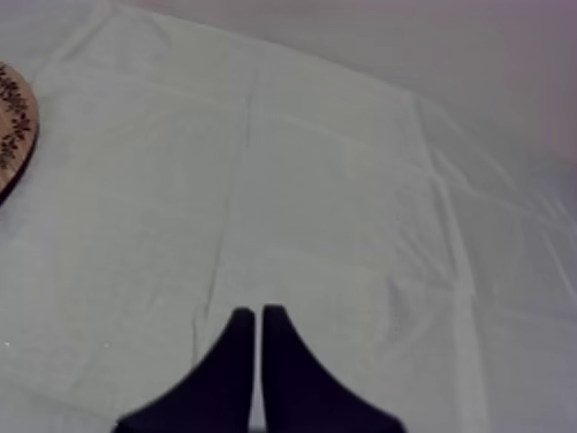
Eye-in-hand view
depth reading for pixel (6, 82)	0.38 metres
pixel (392, 67) distance to camera	0.61 metres
closer to viewer pixel (365, 133) vs pixel (1, 111)	pixel (1, 111)
pixel (58, 35)/pixel (460, 95) closer to camera	pixel (58, 35)
